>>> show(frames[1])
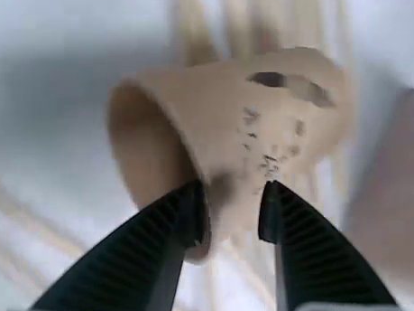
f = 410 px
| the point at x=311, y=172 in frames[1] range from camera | 237 mm |
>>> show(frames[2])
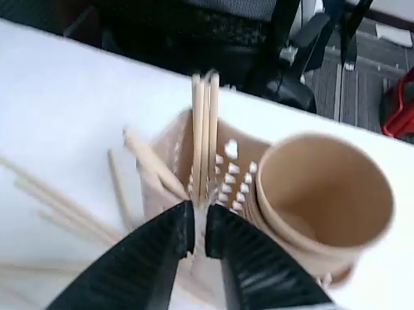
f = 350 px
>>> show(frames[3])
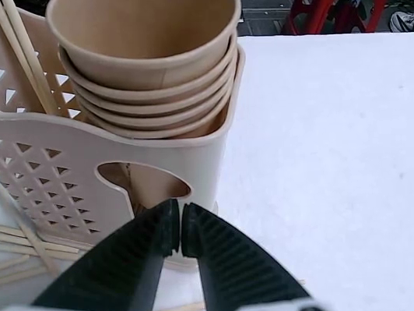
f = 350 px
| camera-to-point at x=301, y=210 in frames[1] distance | 118 mm |
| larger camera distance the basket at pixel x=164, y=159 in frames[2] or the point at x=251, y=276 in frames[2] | the basket at pixel x=164, y=159 in frames[2] |
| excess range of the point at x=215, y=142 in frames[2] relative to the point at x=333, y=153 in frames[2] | 46 mm |
